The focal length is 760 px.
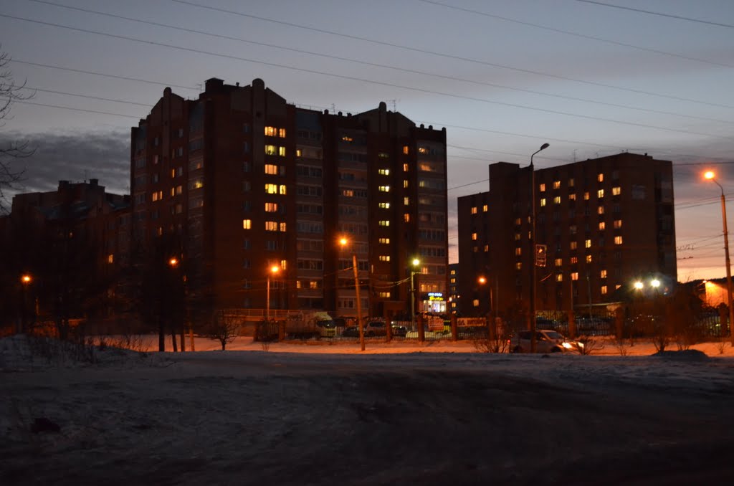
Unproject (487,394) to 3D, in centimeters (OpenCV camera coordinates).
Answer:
(237, 298, 1501)

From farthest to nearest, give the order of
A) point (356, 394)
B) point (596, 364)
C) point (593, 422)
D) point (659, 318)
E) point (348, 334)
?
point (348, 334) → point (659, 318) → point (596, 364) → point (356, 394) → point (593, 422)

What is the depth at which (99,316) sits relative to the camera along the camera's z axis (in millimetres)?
70688

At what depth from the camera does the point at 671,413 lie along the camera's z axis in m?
13.1

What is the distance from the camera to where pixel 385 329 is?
64.5 m

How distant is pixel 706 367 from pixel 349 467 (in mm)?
15085

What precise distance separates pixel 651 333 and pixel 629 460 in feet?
142

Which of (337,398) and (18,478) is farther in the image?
(337,398)

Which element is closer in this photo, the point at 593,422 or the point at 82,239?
the point at 593,422

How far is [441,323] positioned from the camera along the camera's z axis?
229 feet

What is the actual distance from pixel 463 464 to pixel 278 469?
7.22 ft

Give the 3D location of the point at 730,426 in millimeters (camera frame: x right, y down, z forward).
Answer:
(5658, 2860, 11883)

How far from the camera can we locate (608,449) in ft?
33.0

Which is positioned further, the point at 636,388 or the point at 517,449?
the point at 636,388

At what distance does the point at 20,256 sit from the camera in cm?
5031

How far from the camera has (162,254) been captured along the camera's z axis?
5094 cm

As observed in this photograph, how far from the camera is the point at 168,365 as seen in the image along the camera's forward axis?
19062 mm

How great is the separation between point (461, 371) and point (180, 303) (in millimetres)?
33637

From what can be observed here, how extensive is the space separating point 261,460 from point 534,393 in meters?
7.74

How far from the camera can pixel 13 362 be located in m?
16.7

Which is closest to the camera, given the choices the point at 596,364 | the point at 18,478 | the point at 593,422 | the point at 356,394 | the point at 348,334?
the point at 18,478

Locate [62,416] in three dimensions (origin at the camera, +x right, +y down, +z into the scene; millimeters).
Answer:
(-4098, 2331, 10289)

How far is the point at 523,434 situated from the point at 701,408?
16.1 ft
